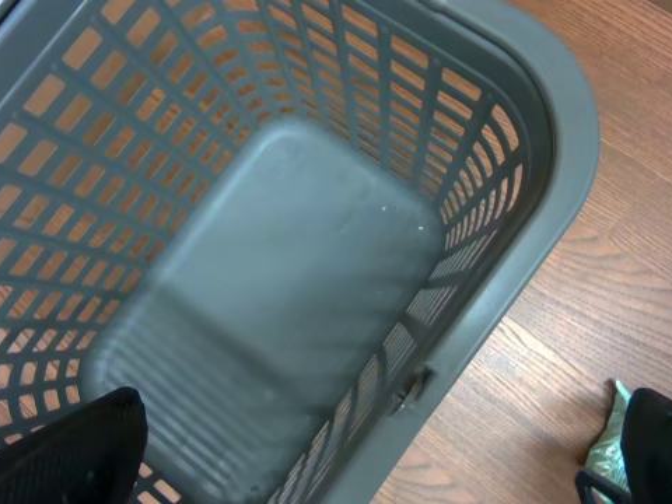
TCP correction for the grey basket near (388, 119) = Right 1.0 cm, up 1.0 cm.
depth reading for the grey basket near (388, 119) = 35.5 cm.
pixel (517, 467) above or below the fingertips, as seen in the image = Below.
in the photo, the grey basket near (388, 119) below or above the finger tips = Above.
